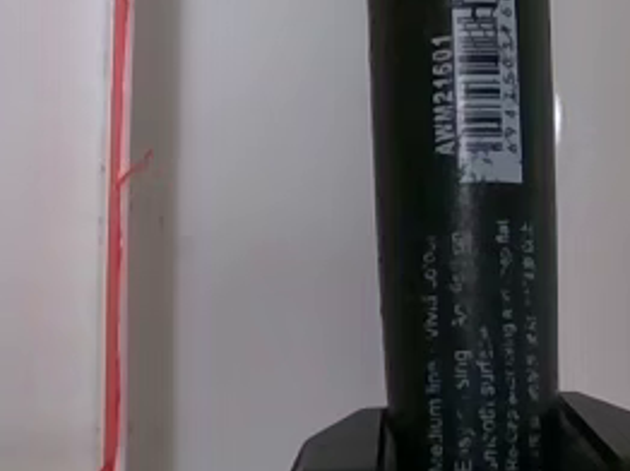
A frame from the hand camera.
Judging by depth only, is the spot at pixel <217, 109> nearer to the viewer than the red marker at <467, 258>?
no

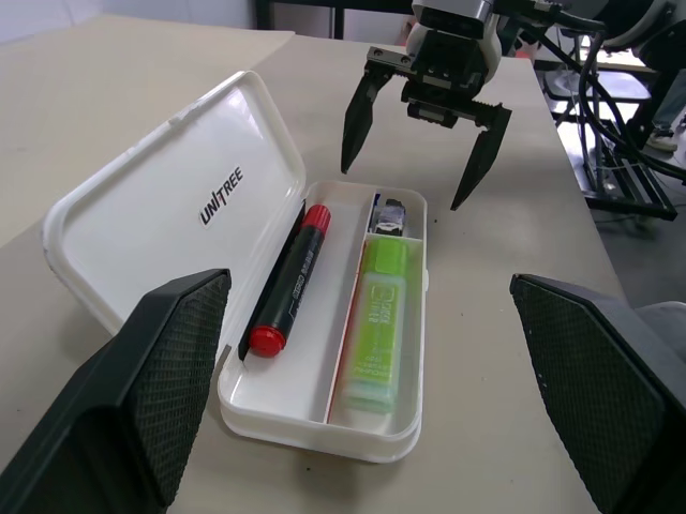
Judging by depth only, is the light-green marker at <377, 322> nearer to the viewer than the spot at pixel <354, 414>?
no

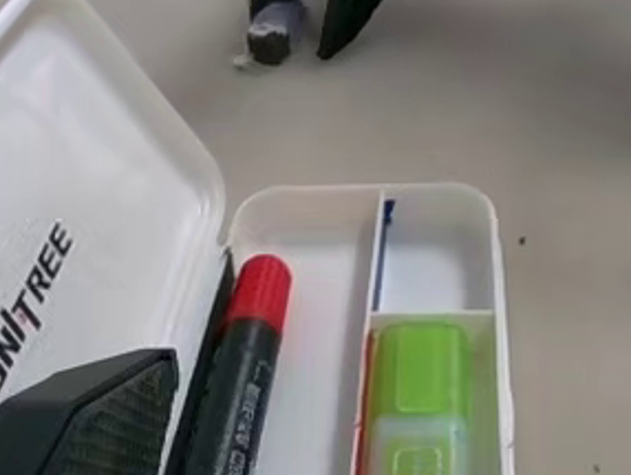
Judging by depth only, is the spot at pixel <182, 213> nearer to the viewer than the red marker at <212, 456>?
no

